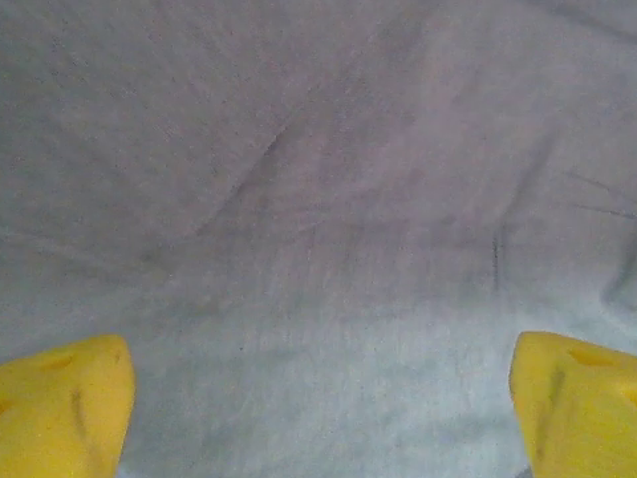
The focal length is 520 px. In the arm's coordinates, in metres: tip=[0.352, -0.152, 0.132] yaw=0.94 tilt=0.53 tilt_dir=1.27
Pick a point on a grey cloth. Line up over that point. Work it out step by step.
Grey cloth: at (212, 117)
Spot straight below the gripper: (174, 195)
Error right in the picture ≈ 0.016 m
Error up in the picture ≈ 0.026 m
Picture right, in the arm's axes = (cos(yaw), sin(yaw)) = (cos(0.94), sin(0.94)) = (0.590, 0.808)
Picture up, in the arm's axes = (-sin(yaw), cos(yaw)) = (-0.808, 0.590)
Move = error right × picture right + error up × picture up = 0.016 × (0.590, 0.808) + 0.026 × (-0.808, 0.590) = (-0.012, 0.028) m
Goal = tip + move = (0.352, -0.152) + (-0.012, 0.028) = (0.340, -0.124) m
Distance to move = √((-0.012)² + 0.028²) = 0.030 m
Lined up already (within 0.02 m)? 0.030 ≥ 0.02, so no
